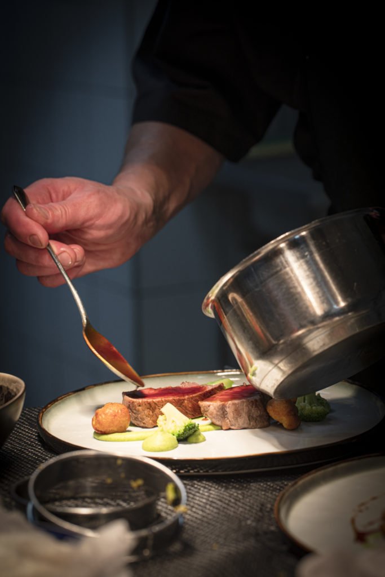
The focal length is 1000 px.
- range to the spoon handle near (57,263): 895 millimetres
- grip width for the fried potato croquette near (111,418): 30 millimetres
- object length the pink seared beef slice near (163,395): 79 millimetres
